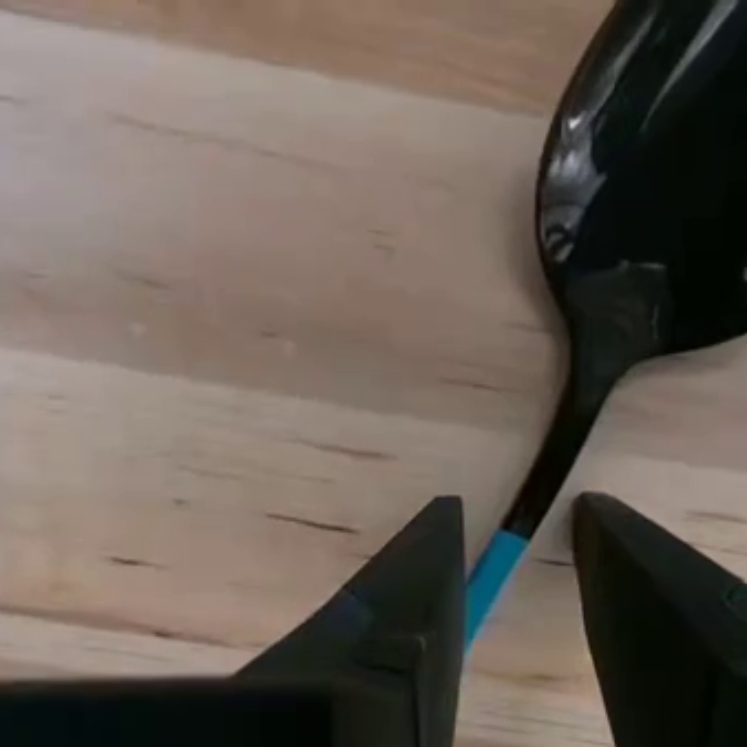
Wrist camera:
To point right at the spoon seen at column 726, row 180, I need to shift 2.2 cm right and 5.1 cm up.
